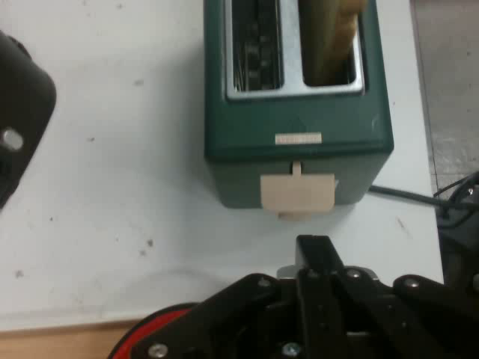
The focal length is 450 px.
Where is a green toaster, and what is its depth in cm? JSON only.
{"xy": [300, 142], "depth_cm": 29.5}
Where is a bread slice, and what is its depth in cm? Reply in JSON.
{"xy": [333, 37], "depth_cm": 29.8}
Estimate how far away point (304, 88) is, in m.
0.301
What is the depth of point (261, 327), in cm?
12.6
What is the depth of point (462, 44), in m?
1.203
